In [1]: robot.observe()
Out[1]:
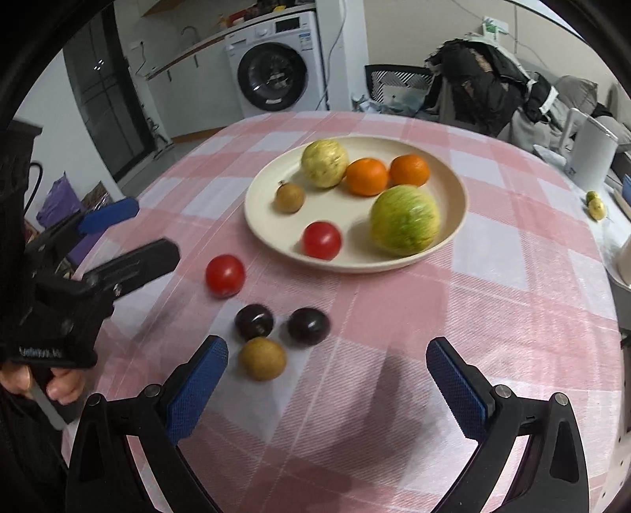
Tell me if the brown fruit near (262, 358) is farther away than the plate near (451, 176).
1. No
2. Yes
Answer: 1
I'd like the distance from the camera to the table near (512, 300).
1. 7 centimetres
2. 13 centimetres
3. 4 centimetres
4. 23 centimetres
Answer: 2
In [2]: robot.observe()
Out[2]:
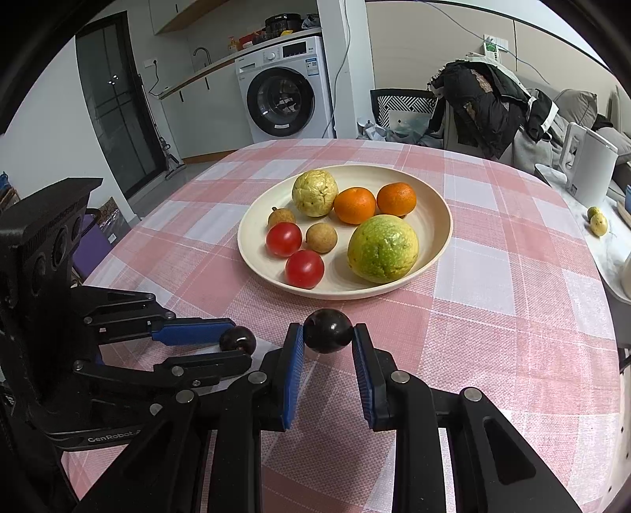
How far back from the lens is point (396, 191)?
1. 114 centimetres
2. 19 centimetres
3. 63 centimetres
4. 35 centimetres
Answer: 2
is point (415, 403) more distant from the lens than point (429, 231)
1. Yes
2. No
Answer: 2
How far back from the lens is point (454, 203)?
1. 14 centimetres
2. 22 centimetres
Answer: 2
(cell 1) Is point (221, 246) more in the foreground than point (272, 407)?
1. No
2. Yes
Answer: 1
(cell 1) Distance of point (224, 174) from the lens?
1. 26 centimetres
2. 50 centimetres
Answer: 1
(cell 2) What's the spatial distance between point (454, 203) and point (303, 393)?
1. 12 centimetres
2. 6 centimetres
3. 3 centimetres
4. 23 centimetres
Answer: 4
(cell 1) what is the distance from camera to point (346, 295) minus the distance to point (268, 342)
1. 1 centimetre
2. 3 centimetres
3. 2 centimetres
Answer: 2
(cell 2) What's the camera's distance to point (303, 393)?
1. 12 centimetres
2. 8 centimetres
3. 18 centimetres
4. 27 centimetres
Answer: 1
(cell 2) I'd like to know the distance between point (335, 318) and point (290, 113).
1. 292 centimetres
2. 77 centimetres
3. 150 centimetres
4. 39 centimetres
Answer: 3
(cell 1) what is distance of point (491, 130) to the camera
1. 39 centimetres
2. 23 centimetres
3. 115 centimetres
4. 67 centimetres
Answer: 4
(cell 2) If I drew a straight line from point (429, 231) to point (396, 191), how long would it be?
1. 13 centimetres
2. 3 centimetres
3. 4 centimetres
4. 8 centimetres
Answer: 3
